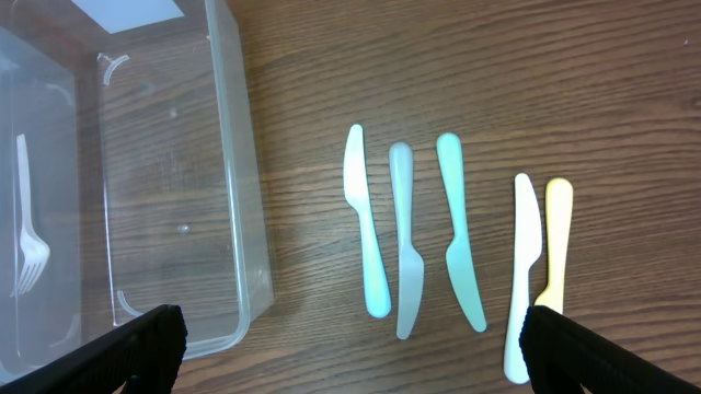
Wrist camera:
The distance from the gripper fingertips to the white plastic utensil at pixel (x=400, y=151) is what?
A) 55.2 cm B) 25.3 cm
B
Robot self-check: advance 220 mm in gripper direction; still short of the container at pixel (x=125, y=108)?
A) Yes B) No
A
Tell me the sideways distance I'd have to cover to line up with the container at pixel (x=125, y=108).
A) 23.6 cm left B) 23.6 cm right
A
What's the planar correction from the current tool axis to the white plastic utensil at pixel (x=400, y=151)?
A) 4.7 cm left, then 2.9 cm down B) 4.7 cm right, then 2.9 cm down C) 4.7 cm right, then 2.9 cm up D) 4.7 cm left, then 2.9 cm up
B
